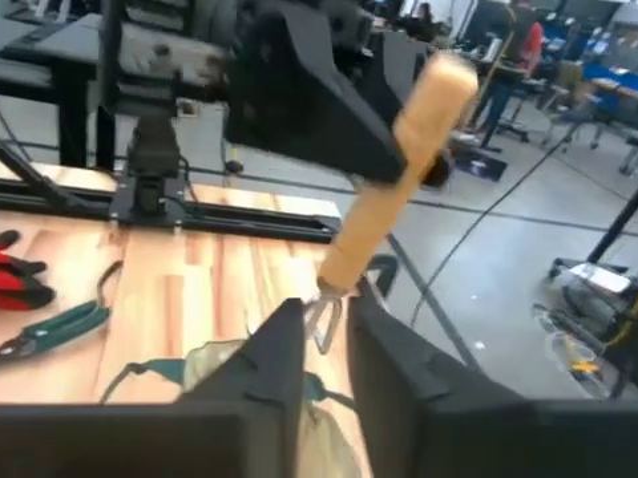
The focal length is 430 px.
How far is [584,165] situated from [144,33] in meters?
6.592

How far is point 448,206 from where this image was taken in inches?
137.48

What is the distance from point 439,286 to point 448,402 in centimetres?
252.3

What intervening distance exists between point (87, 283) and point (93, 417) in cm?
63.7

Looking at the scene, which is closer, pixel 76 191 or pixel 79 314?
pixel 79 314

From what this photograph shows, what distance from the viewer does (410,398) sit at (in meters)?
0.066

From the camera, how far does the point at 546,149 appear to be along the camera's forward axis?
227.75 inches

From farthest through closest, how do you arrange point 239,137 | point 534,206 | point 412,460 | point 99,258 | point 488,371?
point 534,206 → point 488,371 → point 99,258 → point 239,137 → point 412,460

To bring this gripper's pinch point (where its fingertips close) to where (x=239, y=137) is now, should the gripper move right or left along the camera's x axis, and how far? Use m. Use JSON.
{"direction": "left", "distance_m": 0.036}

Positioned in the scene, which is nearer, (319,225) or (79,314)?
(79,314)

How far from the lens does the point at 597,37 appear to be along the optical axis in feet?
18.711

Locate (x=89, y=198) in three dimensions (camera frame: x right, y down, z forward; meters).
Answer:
(-0.405, -0.072, 0.726)

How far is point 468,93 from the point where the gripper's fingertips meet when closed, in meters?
0.082

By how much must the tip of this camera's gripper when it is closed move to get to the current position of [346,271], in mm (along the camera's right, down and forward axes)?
(8, -7, 55)

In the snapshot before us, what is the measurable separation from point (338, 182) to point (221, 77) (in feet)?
10.511

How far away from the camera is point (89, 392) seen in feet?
1.484

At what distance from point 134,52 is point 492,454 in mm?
167

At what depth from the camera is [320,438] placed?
1.152 feet

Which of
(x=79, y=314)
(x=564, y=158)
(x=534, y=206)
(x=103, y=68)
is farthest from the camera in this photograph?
(x=564, y=158)

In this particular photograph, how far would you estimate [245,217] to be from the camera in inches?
32.72

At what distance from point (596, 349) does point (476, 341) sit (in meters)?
0.670

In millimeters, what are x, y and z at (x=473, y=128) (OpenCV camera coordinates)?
(1651, -1192, 4747)

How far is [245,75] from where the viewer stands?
16.5cm

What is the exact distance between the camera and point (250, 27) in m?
0.157

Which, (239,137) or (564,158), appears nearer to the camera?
(239,137)

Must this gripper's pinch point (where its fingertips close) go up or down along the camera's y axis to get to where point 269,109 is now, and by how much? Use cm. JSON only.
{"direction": "up", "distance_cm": 7.2}

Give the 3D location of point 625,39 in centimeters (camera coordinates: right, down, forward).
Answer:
(384.5, -252.0, 569.3)
